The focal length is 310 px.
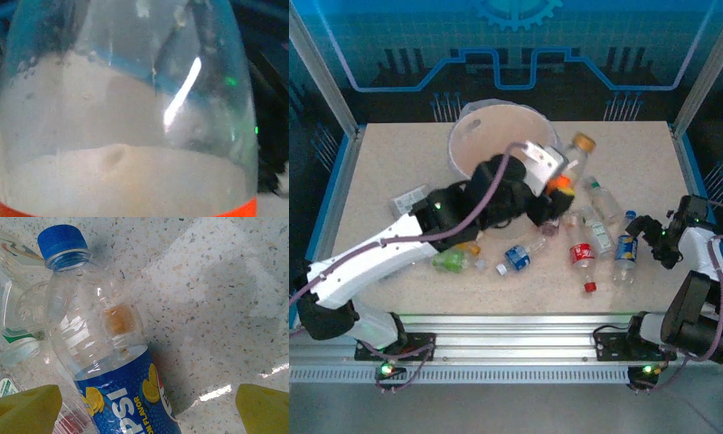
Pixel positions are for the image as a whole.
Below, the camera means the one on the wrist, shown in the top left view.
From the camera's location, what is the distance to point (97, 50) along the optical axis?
63 mm

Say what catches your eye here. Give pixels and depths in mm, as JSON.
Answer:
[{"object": "orange-labelled bottle", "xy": [123, 176], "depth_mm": 55}]

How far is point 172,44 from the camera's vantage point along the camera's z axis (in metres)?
0.065

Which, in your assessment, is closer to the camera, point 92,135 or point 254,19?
point 92,135

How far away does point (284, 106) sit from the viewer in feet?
1.163

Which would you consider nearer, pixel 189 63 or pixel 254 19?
pixel 189 63

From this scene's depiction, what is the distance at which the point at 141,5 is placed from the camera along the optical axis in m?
0.065

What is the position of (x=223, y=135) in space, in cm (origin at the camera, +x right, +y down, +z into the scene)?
(1.6, 0.5, 6.3)

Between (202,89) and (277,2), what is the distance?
0.553 metres

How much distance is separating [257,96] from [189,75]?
33.6 cm

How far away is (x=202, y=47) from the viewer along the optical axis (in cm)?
6.7

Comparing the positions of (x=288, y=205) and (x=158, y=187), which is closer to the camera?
(x=158, y=187)

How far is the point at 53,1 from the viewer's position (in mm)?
67

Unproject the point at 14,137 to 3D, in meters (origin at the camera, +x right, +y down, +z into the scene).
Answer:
(-0.026, 0.006, 0.061)

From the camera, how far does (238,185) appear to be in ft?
0.200

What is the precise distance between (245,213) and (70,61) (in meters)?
0.045

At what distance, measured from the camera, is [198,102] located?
0.063 m
